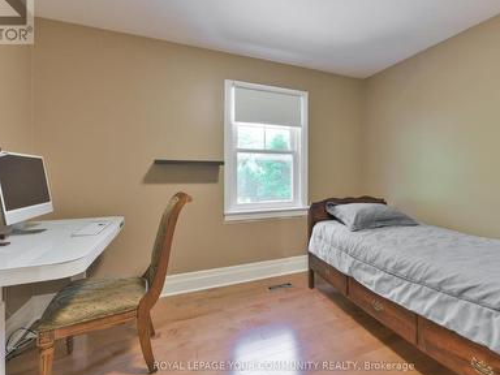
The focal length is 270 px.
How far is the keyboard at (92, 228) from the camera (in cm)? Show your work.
Edges: (71, 235), (108, 222)
Real size ≈ 25.3 cm
Size in the image = √((108 − 71)² + (235 − 222)²) = 39 px
Depth = focal length × real size / size in the image = 270 × 25.3 / 39 = 175.2 cm
